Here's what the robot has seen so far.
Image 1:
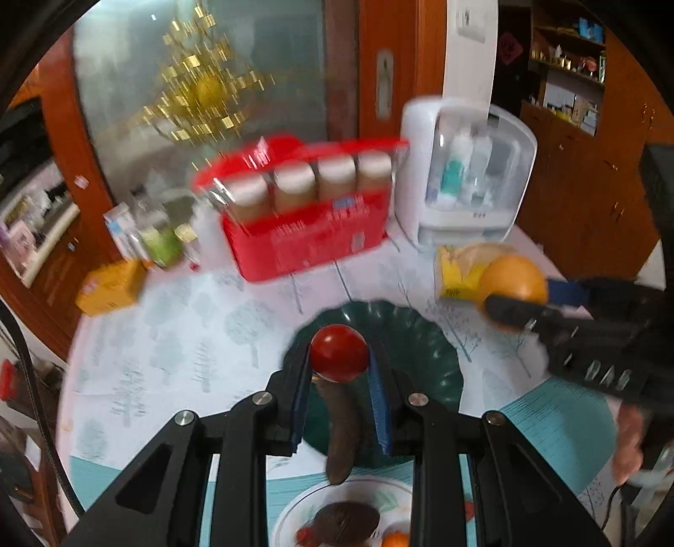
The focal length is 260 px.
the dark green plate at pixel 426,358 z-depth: 34.1 centimeters
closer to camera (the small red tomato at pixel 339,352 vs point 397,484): the small red tomato at pixel 339,352
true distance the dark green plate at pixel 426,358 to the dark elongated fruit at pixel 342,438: 16.7 centimeters
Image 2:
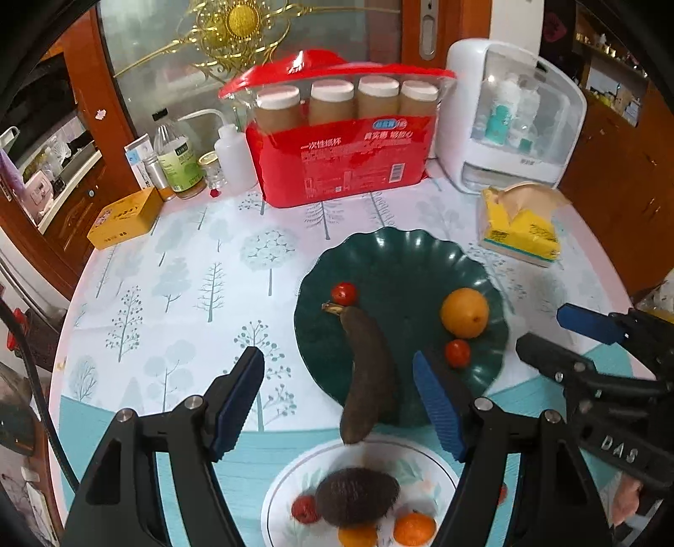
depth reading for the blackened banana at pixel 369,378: 20.8 centimeters
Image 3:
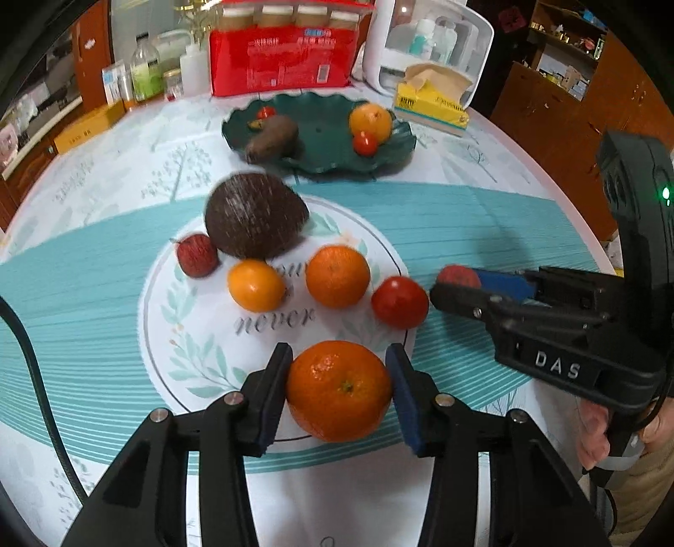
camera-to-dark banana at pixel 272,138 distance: 18.7 centimeters
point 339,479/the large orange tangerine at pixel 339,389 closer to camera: the large orange tangerine at pixel 339,389
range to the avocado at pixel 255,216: 14.8 centimeters
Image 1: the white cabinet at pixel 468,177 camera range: 42.8 centimeters
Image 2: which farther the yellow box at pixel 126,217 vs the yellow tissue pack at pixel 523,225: the yellow box
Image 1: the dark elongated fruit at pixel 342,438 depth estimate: 24.3 centimeters
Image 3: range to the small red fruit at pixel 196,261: 15.5 centimeters
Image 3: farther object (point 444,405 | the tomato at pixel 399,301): the tomato at pixel 399,301
